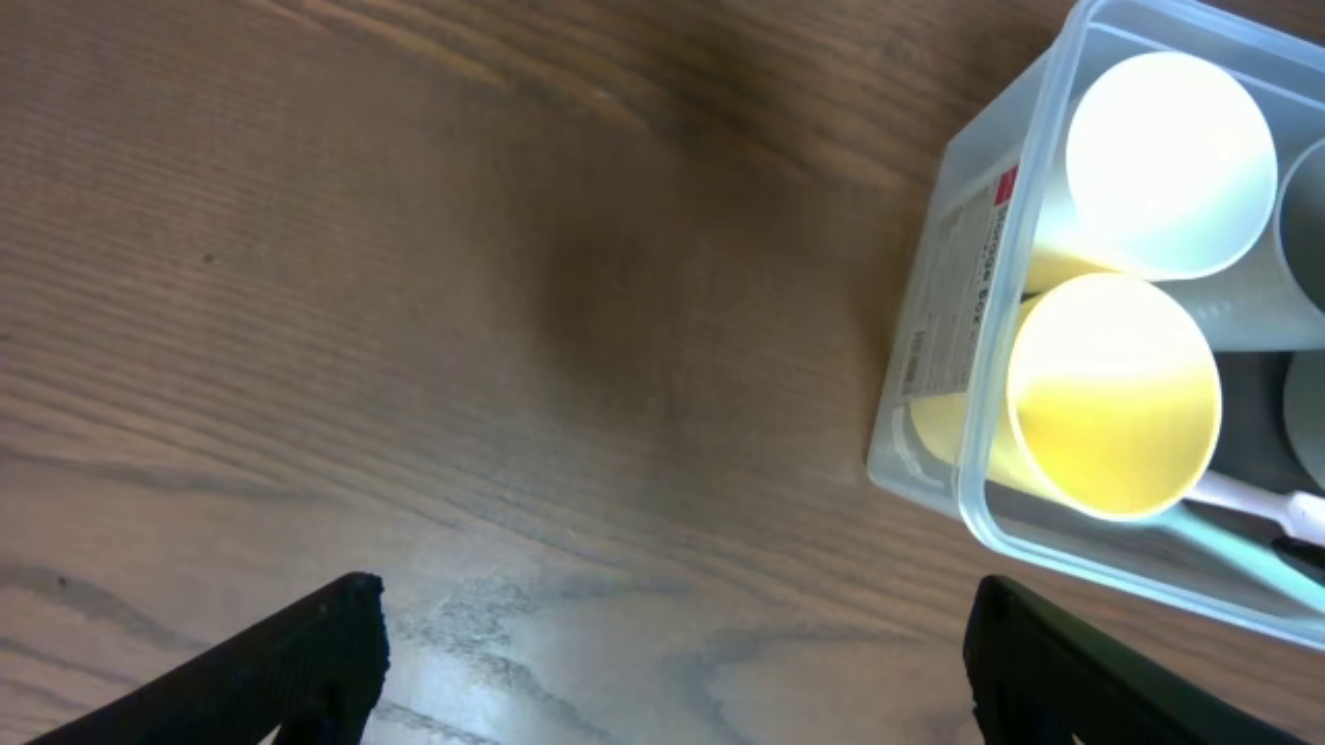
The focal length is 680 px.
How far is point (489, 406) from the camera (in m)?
0.27
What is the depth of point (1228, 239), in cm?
22.2
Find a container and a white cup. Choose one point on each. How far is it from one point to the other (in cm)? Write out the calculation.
Container: at (1189, 557), depth ≈ 30.7 cm
White cup: at (1156, 207), depth ≈ 22.1 cm
Difference across the image ≈ 16.1 cm
Depth difference = 30.7 - 22.1 = 8.6 cm
Total distance = sqrt(difference across the image^2 + depth difference^2) = sqrt(16.1^2 + 8.6^2) = 18.3 cm
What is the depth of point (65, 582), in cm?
24.7
